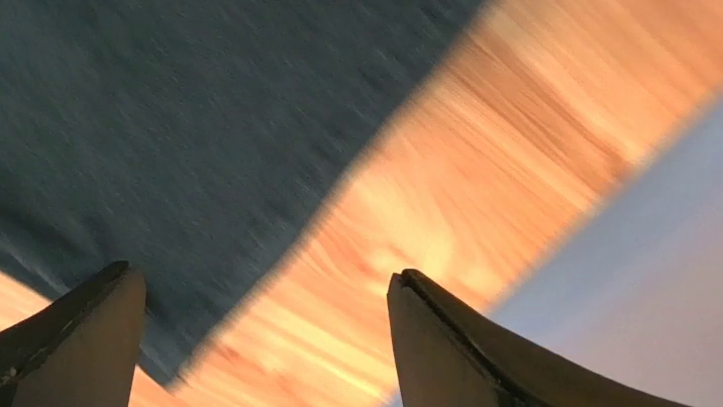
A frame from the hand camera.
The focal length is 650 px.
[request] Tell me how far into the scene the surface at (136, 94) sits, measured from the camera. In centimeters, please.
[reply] Roughly 23.8 centimeters from the viewpoint.
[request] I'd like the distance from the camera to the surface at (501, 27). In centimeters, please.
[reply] 24.5 centimeters from the camera.
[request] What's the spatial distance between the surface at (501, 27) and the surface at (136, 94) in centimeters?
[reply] Somewhere around 13.7 centimeters.
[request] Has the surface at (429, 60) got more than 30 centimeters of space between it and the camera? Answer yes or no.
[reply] no
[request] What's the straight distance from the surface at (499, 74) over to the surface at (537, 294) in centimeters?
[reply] Around 10.5 centimeters, point to point.
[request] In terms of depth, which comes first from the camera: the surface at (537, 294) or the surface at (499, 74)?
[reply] I'd say the surface at (499, 74).
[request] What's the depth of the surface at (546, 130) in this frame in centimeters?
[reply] Roughly 26.6 centimeters.
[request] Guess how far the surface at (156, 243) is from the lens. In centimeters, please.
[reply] Roughly 26.7 centimeters.
